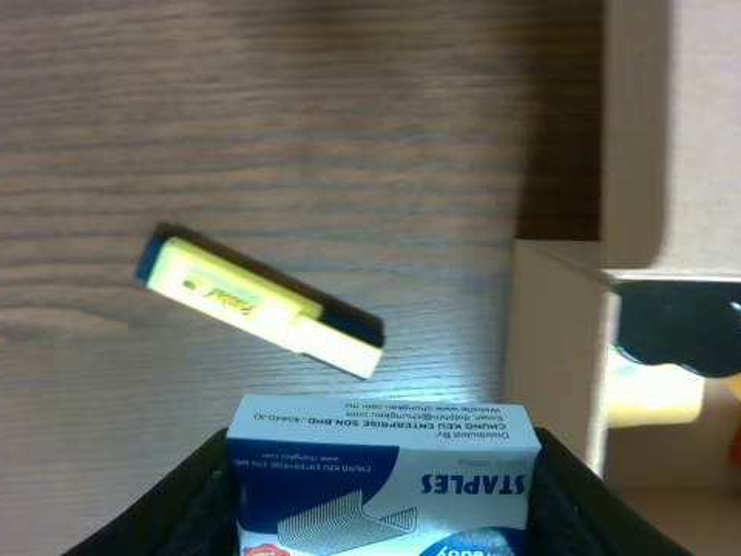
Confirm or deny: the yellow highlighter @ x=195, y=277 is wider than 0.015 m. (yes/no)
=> yes
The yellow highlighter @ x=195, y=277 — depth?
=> 22.3 cm
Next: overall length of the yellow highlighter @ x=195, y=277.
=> 11.6 cm
